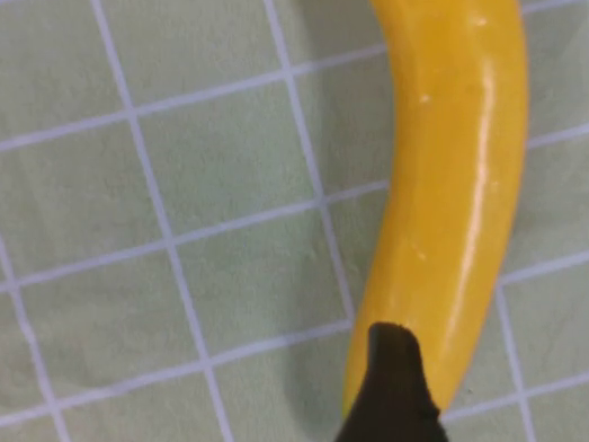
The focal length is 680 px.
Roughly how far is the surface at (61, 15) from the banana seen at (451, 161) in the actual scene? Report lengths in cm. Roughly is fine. 12
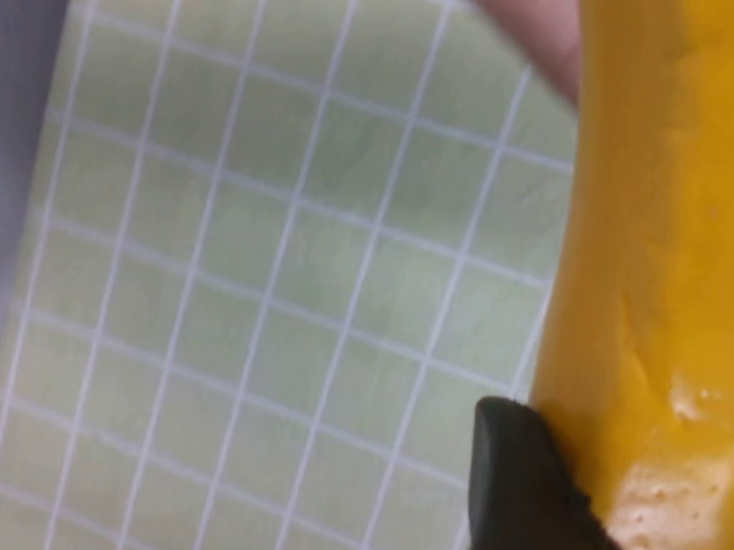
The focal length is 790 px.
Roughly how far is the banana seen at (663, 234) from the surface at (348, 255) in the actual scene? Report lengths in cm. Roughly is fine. 28
